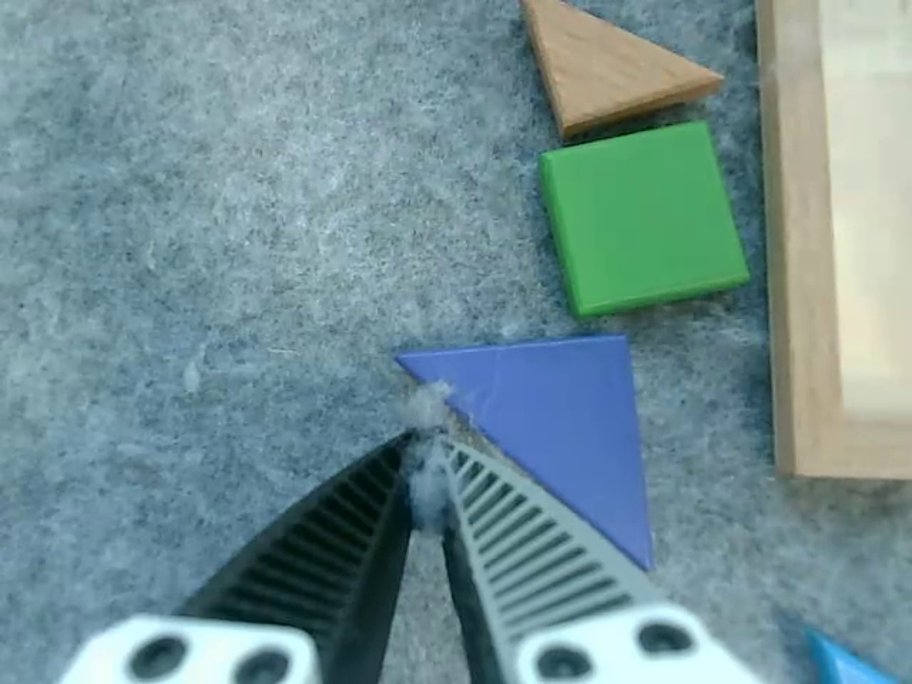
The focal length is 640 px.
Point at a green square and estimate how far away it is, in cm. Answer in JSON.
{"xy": [641, 218], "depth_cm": 13.0}
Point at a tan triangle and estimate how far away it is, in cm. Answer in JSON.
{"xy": [600, 66], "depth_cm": 13.5}
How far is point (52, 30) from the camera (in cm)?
15.8
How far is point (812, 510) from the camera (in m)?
0.129
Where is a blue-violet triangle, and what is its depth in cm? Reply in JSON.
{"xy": [565, 423], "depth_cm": 12.6}
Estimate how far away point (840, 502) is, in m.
0.129
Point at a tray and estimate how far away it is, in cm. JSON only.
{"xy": [800, 285], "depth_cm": 12.5}
